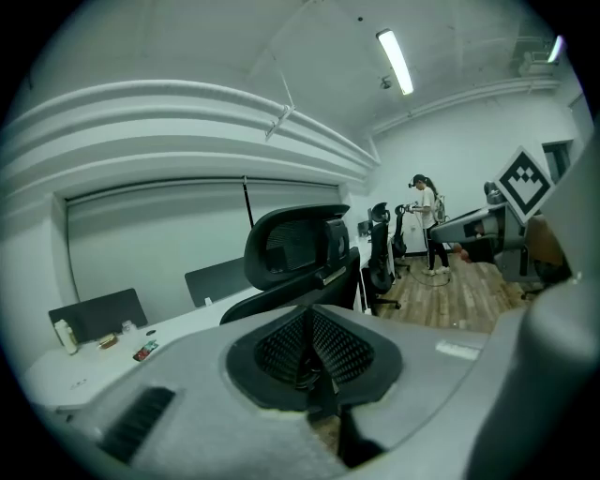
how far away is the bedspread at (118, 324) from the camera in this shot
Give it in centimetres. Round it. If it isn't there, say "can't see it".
can't see it
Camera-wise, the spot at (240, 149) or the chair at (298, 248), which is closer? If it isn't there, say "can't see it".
chair at (298, 248)
